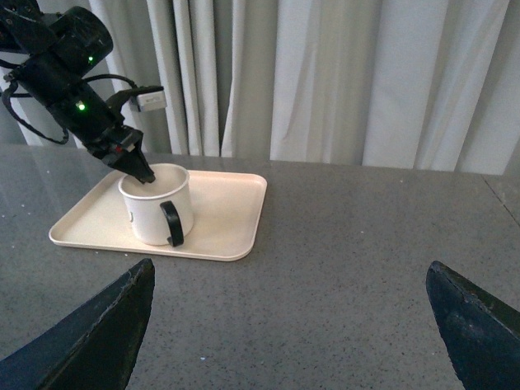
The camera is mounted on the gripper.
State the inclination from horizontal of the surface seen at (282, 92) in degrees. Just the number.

84

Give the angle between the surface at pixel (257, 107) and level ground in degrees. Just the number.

84

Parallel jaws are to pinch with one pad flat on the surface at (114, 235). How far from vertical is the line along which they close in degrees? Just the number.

0

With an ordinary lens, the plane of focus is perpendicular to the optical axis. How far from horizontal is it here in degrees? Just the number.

58

